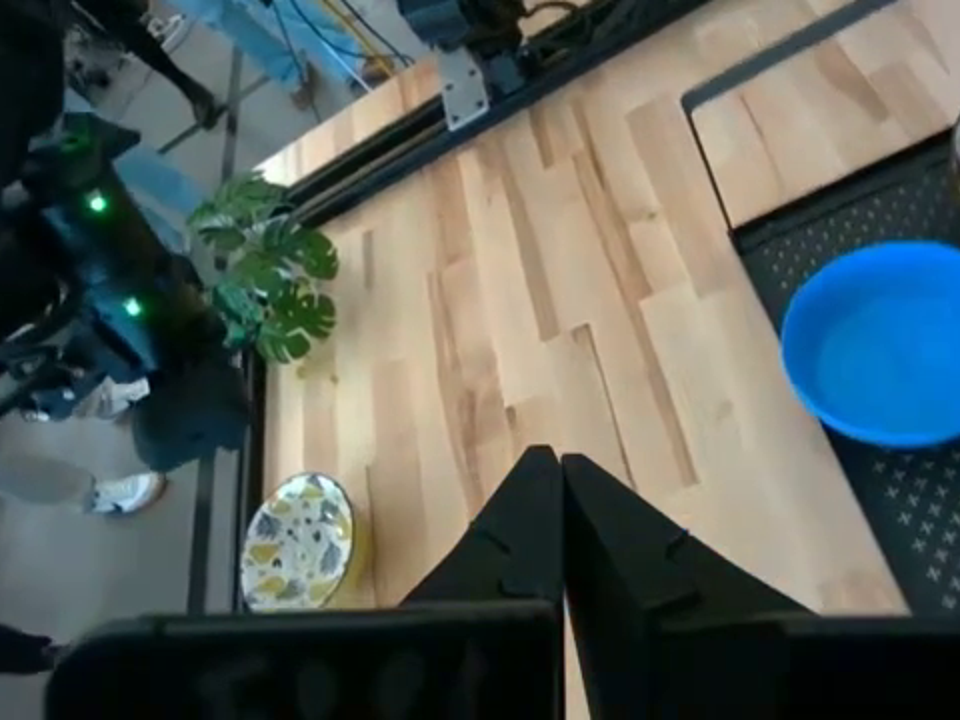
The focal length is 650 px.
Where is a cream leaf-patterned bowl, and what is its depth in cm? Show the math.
Location: (299, 541)
Opposite edges: (245, 542), (355, 542)
Span in pixels = 355 - 245 = 110 px
Actual span ≈ 9.3 cm
Distance = focal length × actual span / span in pixels = 650 × 9.3 / 110 = 55.0 cm
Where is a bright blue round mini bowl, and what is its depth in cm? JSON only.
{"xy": [905, 327], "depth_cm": 39.9}
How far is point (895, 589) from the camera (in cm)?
36.2
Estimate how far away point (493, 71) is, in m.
0.657
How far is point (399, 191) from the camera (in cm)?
71.8
